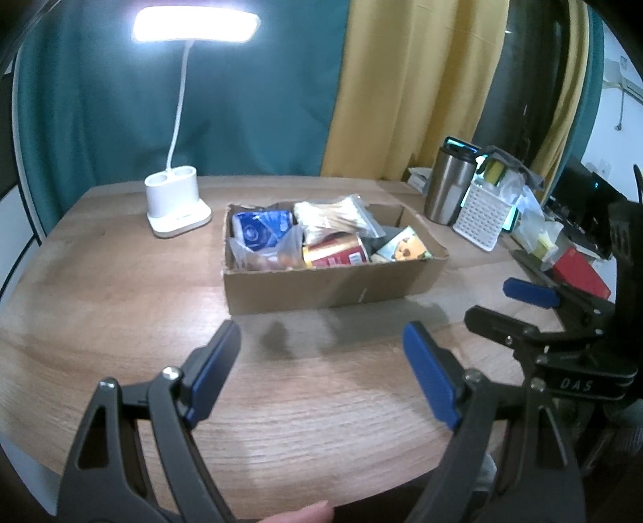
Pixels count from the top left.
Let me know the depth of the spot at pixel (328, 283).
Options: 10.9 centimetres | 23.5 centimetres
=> 23.5 centimetres
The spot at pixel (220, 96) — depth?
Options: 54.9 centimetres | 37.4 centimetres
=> 37.4 centimetres
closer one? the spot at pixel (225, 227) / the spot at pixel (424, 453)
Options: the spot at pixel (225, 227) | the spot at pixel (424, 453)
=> the spot at pixel (424, 453)
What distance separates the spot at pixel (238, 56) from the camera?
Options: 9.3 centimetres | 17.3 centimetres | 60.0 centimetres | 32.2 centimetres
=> 32.2 centimetres
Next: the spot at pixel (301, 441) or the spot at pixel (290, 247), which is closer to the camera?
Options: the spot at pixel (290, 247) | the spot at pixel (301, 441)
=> the spot at pixel (301, 441)
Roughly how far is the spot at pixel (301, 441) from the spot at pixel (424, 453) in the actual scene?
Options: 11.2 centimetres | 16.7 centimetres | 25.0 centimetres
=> 11.2 centimetres
